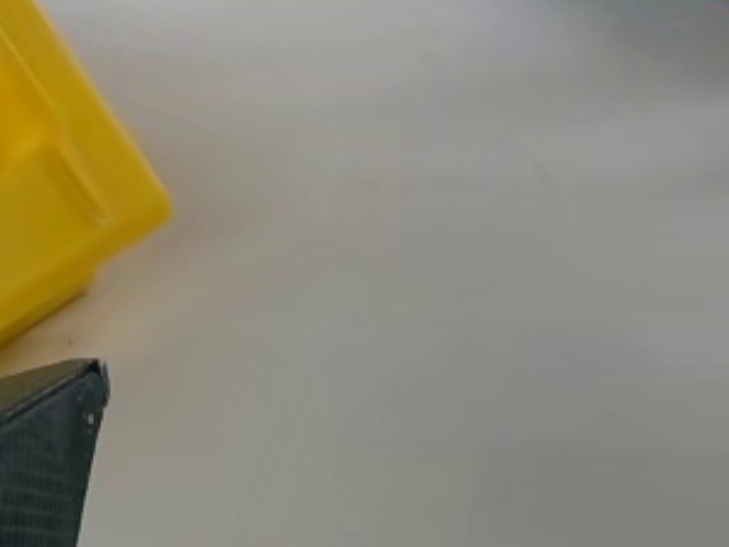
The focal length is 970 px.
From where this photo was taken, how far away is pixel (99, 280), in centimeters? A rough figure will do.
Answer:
approx. 24 centimeters
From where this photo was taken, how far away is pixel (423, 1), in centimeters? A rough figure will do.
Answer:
approx. 36 centimeters
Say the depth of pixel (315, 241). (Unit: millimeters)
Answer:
approx. 243 millimeters
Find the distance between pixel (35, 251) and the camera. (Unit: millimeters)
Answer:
approx. 205 millimeters
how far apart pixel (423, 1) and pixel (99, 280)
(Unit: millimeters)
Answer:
approx. 178 millimeters
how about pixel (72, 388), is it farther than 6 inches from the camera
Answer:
no
